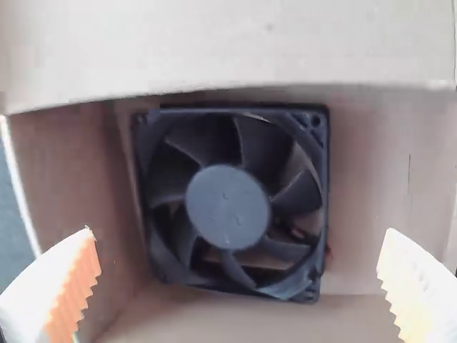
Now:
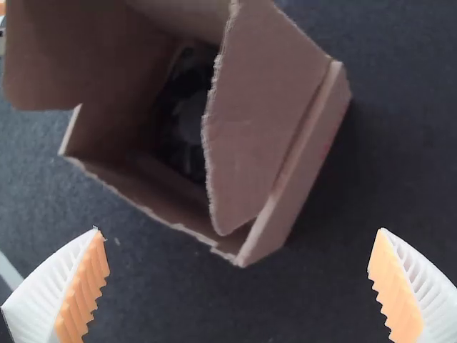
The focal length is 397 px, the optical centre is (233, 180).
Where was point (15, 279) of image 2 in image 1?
out of view
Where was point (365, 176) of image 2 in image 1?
out of view
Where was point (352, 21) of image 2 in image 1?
out of view
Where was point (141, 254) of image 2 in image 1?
out of view
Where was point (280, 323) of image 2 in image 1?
out of view
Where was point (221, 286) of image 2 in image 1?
out of view
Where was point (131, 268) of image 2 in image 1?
out of view
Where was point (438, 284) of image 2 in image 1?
on the gripper
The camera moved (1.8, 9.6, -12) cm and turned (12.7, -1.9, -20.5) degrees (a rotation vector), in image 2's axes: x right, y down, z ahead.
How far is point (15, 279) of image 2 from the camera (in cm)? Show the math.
In image 1: out of view, so can't triangulate
Depth: about 42.0 cm
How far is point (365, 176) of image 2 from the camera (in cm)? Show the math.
In image 1: out of view, so can't triangulate
Depth: about 28.5 cm
